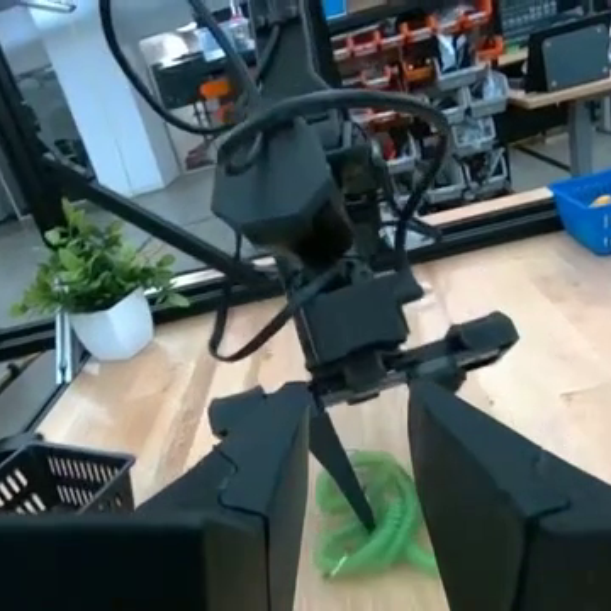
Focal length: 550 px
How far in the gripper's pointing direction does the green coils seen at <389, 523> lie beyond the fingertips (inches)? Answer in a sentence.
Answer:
In the gripper's forward direction, the gap from the tips to the green coils seen at <389, 523> measures 5.9 inches.
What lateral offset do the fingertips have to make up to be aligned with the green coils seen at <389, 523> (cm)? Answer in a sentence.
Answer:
The TCP must translate sideways to align with the green coils seen at <389, 523>, by 3.9 centimeters to the right.
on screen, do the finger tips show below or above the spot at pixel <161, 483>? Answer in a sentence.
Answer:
The finger tips appear above the spot at pixel <161, 483> in the camera image.
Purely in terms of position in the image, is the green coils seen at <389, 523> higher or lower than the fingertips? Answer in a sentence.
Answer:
The green coils seen at <389, 523> is lower in the image.
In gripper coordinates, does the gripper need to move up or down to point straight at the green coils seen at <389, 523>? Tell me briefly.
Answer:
The gripper should go down.
